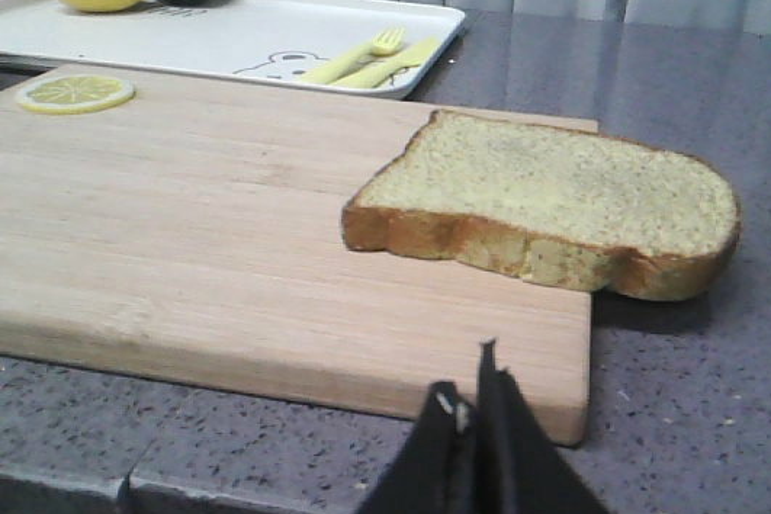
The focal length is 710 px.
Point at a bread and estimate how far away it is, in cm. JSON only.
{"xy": [540, 204], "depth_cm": 27.4}
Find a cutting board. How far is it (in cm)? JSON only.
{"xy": [172, 250], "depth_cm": 26.4}
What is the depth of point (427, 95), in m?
0.492
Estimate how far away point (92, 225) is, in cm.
27.6
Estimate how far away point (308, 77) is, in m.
0.474
